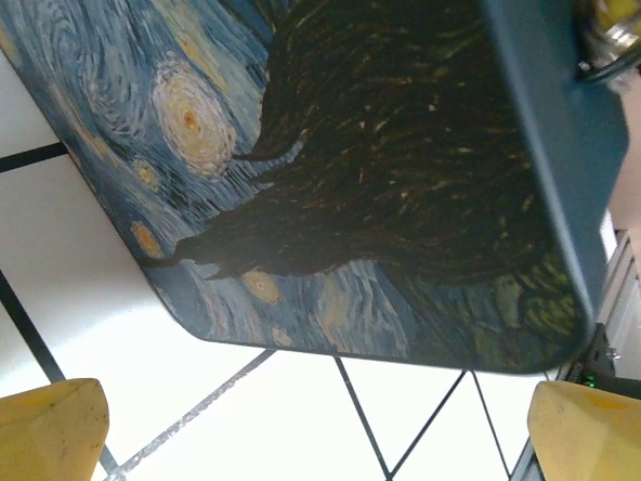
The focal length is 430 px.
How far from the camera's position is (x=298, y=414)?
184mm

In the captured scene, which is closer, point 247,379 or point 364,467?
point 247,379

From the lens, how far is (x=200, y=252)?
0.113 m

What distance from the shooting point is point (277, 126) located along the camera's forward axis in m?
0.071

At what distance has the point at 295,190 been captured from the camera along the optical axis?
77 millimetres

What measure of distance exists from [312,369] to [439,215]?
146 mm

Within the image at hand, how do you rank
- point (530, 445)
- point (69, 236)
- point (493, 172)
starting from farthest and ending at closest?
point (530, 445)
point (69, 236)
point (493, 172)

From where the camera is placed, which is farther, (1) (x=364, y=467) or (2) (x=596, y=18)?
(1) (x=364, y=467)

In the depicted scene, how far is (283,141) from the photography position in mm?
72

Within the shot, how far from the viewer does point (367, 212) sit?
0.070 meters

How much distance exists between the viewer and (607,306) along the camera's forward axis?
0.509 m

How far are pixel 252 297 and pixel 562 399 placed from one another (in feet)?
0.234

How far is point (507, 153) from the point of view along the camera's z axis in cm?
5.1

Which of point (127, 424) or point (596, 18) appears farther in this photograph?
point (127, 424)

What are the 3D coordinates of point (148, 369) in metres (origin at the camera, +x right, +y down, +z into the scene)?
(-0.058, 0.044, 0.143)

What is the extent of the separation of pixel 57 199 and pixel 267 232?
8.1cm

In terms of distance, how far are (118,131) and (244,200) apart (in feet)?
0.140

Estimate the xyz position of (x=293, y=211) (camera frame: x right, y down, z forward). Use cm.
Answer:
(-0.5, -0.5, 8.1)

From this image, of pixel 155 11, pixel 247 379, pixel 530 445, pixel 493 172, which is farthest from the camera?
pixel 530 445

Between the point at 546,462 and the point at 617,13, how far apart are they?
86mm

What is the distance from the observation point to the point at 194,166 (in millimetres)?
93

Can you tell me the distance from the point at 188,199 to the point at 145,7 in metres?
0.041

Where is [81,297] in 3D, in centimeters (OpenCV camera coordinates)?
(-7.5, 1.8, 13.1)
